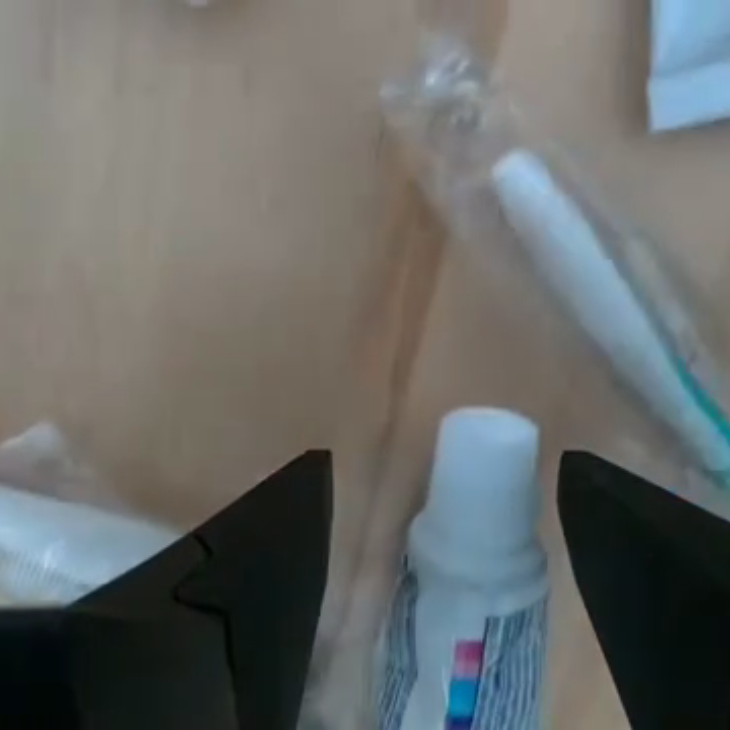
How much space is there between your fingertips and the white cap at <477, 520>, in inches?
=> 0.3 inches
